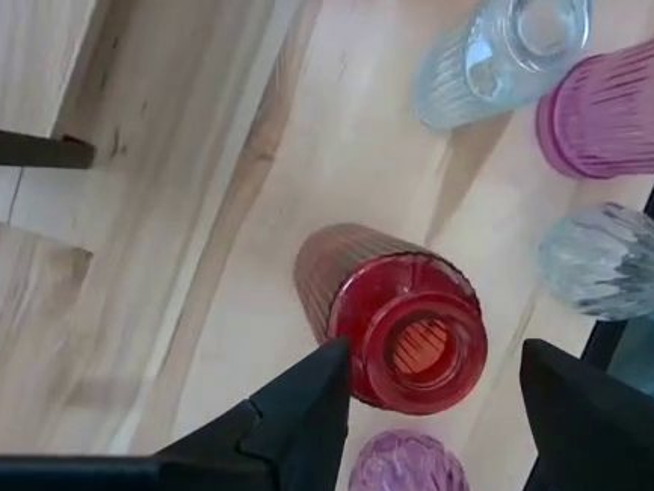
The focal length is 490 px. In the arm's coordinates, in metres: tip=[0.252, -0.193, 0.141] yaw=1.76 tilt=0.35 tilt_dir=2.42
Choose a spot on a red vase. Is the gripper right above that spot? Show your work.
Red vase: at (387, 296)
Going straight down, the gripper lands at: (410, 333)
Gap right in the picture ~ -0.006 m
Gap up in the picture ~ 0.009 m
Picture right, in the arm's axes = (cos(yaw), sin(yaw)) = (cos(1.76), sin(1.76)) = (-0.188, 0.982)
Picture up, in the arm's axes = (-sin(yaw), cos(yaw)) = (-0.982, -0.188)
Move = gap right * picture right + gap up * picture up = -0.006 * (-0.188, 0.982) + 0.009 * (-0.982, -0.188) = (-0.008, -0.008) m
Target = tip + move = (0.252, -0.193) + (-0.008, -0.008) = (0.244, -0.201) m
Distance to move = sqrt((-0.008)**2 + (-0.008)**2) = 0.011 m
Lined up (within 0.02 m)? 0.011 < 0.02, so yes
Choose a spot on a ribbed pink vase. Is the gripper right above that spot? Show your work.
Ribbed pink vase: at (407, 481)
Going straight down, the gripper lands at: (410, 333)
Gap right in the picture ~ 0.025 m
Gap up in the picture ~ -0.095 m
Picture right, in the arm's axes = (cos(yaw), sin(yaw)) = (cos(1.76), sin(1.76)) = (-0.188, 0.982)
Picture up, in the arm's axes = (-sin(yaw), cos(yaw)) = (-0.982, -0.188)
Move = gap right * picture right + gap up * picture up = 0.025 * (-0.188, 0.982) + (-0.095) * (-0.982, -0.188) = (0.089, 0.042) m
Target = tip + move = (0.252, -0.193) + (0.089, 0.042) = (0.341, -0.151) m
Distance to move = sqrt(0.089**2 + 0.042**2) = 0.098 m
Lined up (within 0.02 m)? 0.098 >= 0.02, so no
